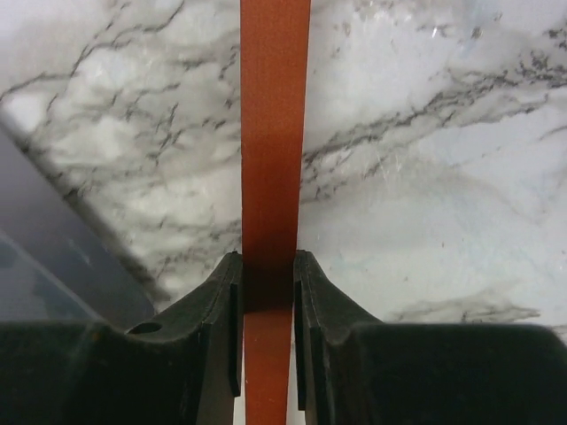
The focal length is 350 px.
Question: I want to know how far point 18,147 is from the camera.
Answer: 14.1 centimetres

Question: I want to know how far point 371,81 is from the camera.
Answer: 13.0 centimetres

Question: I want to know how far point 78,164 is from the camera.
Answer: 14.4 centimetres

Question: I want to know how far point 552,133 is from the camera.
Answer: 13.8 centimetres

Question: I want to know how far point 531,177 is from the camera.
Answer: 14.6 centimetres

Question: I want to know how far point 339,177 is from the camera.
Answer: 14.6 centimetres

